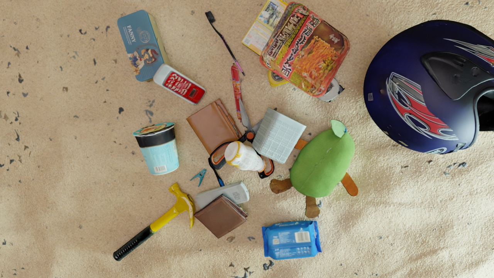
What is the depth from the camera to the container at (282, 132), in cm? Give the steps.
Edge pixels: (287, 116), (266, 157)
Actual span parallel to the image plane: about 11.4 cm
Span in pixels = sqrt((287 - 266)^2 + (157 - 116)^2) = 46 px
Focal length: about 350 px
Distance from the camera = focal length * actual span / span in pixels = 350 * 11.4 / 46 = 86.7 cm
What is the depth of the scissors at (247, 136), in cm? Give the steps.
Edge pixels: (240, 98), (267, 177)
Actual span parallel to the image plane: about 21.9 cm
Span in pixels = sqrt((267 - 240)^2 + (177 - 98)^2) = 83 px
Distance from the camera = focal length * actual span / span in pixels = 350 * 21.9 / 83 = 92.3 cm
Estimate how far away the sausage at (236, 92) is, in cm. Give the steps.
Edge pixels: (234, 63), (240, 121)
Actual span parallel to the image plane: about 15.5 cm
Span in pixels = sqrt((240 - 234)^2 + (121 - 63)^2) = 58 px
Distance from the camera = focal length * actual span / span in pixels = 350 * 15.5 / 58 = 93.5 cm
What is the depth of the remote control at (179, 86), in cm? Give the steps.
Edge pixels: (156, 70), (201, 98)
Actual span parallel to the image plane: about 13.6 cm
Span in pixels = sqrt((201 - 156)^2 + (98 - 70)^2) = 53 px
Distance from the camera = focal length * actual span / span in pixels = 350 * 13.6 / 53 = 89.8 cm
